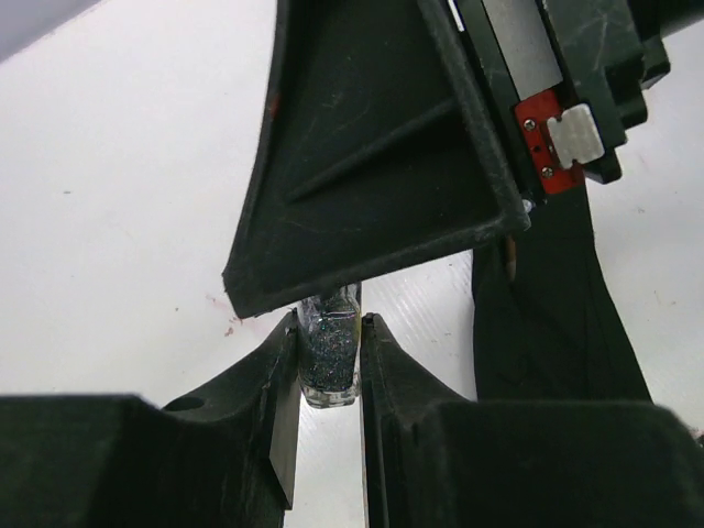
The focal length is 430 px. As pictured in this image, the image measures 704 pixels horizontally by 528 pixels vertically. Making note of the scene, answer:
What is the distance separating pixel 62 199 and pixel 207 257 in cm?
17.7

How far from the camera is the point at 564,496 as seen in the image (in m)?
0.030

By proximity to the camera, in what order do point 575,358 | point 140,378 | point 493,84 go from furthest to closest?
1. point 140,378
2. point 575,358
3. point 493,84

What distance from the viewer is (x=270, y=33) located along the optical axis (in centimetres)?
46.3

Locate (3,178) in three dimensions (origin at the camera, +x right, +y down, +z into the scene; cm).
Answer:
(-37.4, -9.7, 45.4)

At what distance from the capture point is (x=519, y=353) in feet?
1.045

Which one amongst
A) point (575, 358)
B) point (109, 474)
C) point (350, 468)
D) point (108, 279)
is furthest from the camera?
point (108, 279)

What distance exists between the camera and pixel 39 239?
16.96 inches

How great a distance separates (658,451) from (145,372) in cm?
41.8

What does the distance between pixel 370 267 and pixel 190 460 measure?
2.26 inches

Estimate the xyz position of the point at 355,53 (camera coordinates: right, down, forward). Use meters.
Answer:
(0.000, -0.042, 0.084)

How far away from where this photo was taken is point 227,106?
1.461ft

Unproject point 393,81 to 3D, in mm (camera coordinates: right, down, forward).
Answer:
(7, -36, 83)

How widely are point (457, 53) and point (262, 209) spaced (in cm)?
5.4

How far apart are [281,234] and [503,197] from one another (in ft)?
0.167

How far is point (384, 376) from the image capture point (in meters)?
0.090

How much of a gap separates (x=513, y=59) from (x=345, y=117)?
0.116 feet

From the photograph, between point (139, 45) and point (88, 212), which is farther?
point (139, 45)

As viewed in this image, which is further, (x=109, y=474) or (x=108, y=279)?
(x=108, y=279)

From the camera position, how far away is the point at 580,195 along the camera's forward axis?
338 millimetres

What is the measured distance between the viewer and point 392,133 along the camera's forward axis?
0.273ft

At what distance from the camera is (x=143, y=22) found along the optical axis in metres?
0.487

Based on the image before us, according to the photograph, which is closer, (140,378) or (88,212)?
(140,378)
